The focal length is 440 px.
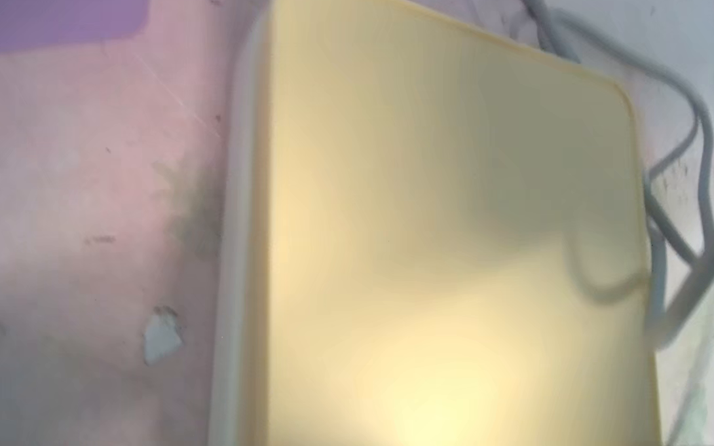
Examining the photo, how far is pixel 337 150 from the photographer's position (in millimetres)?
102

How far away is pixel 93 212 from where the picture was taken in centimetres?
9.6

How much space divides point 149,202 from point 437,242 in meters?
0.071

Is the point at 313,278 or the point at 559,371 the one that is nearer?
the point at 313,278

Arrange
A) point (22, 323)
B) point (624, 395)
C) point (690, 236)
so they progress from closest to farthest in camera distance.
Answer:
point (22, 323) < point (624, 395) < point (690, 236)

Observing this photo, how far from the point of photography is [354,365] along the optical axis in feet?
0.304

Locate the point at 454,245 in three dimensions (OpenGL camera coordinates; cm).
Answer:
(2.4, -0.6, -11.4)

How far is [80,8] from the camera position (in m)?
0.095

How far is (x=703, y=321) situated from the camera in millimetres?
228

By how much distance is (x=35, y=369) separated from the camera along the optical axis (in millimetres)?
84

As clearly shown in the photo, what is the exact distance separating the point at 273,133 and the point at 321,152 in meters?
0.012

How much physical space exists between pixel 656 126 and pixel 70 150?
0.819 ft

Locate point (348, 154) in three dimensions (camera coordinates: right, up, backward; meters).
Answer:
(-0.002, 0.014, -0.104)

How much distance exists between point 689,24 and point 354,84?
0.806 feet

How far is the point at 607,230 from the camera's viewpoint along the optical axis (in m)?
0.149

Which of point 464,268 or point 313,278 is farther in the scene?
point 464,268

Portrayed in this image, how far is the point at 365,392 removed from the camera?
0.093 metres
